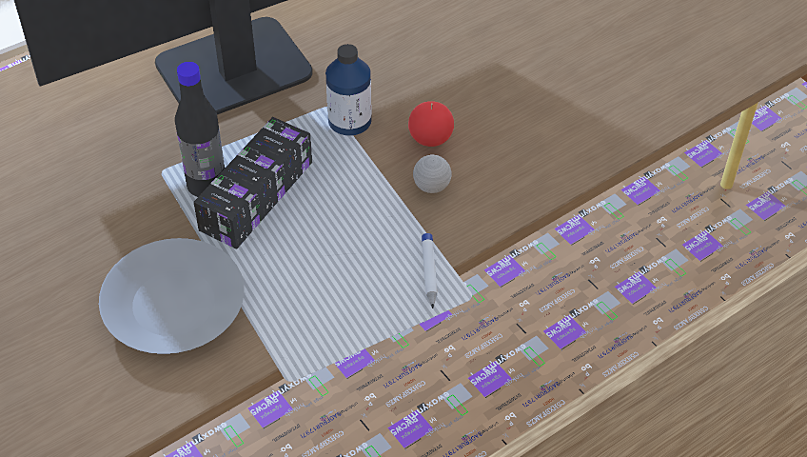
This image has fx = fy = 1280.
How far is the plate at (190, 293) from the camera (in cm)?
173.3
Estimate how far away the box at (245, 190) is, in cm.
190.6
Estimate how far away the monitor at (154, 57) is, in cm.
206.2
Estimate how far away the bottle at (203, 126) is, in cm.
176.8
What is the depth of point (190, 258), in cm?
180.7
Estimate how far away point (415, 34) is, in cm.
213.1
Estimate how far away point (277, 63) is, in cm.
206.9
